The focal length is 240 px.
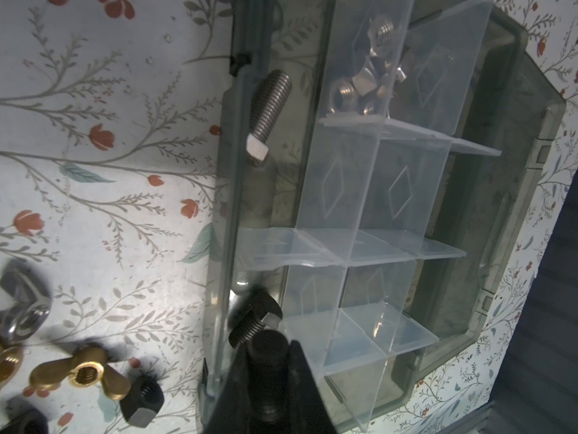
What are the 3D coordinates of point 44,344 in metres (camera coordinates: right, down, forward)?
(-0.140, 0.068, 0.126)

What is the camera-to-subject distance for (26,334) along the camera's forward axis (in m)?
0.112

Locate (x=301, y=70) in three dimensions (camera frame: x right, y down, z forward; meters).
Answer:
(0.007, -0.088, 0.158)

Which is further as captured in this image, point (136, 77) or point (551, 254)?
point (551, 254)

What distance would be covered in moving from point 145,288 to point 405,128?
0.174 metres

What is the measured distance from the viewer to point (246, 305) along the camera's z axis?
0.604 ft

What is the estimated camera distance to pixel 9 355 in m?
0.112

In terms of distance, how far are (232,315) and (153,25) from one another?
17.2cm

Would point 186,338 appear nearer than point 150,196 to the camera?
No

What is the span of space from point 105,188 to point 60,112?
0.037m

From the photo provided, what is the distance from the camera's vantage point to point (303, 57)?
0.157 meters

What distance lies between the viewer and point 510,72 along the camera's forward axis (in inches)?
7.45

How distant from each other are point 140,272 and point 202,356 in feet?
0.263

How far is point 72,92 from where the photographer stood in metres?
0.106

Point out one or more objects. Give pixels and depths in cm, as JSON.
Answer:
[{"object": "silver bolt", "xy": [267, 108], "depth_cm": 13.7}, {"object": "silver wing nut", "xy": [25, 311], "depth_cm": 11.0}]

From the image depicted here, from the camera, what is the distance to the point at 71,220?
0.118 m

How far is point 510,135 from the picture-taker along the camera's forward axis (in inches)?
11.68

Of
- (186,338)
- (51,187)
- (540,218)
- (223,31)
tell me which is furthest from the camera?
(540,218)
